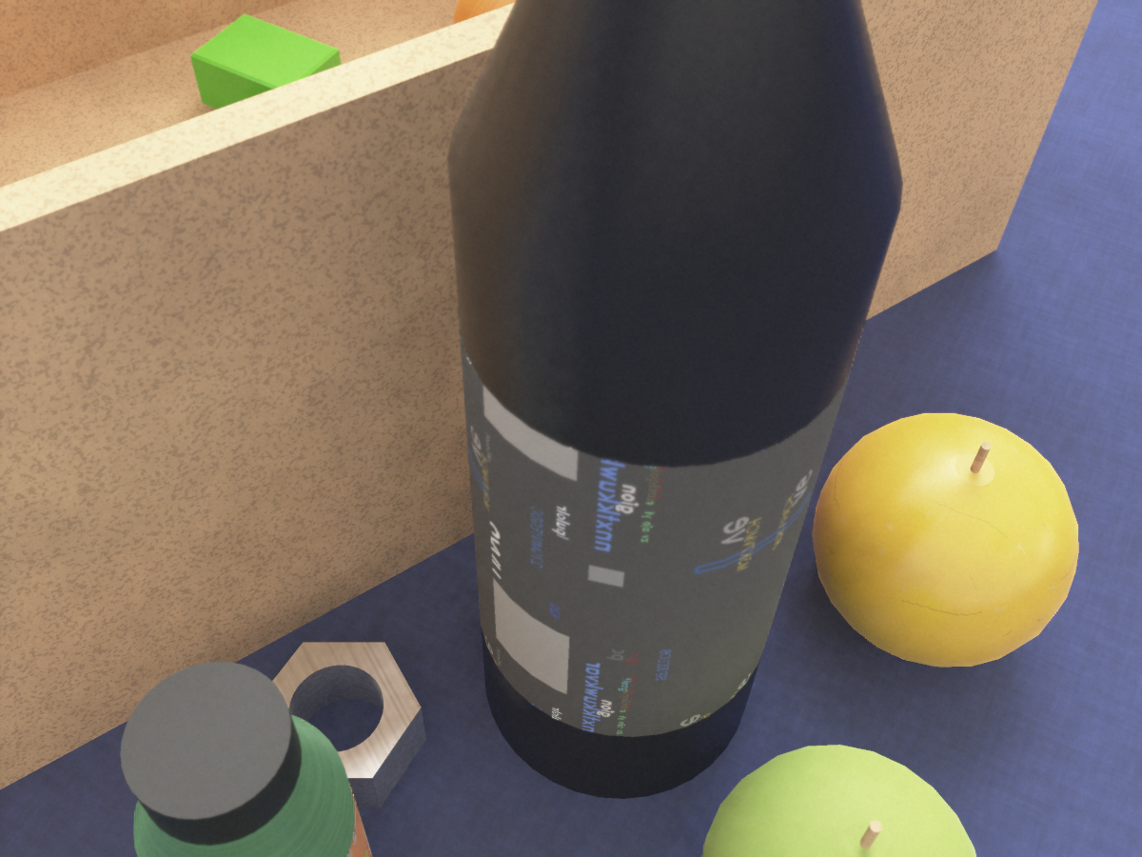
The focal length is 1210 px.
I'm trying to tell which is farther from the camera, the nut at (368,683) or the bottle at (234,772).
The nut

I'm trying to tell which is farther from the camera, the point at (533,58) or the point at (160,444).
The point at (160,444)

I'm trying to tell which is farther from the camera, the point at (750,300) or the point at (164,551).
The point at (164,551)

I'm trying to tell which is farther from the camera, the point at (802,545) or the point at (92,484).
The point at (802,545)

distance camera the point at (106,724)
33.1 cm

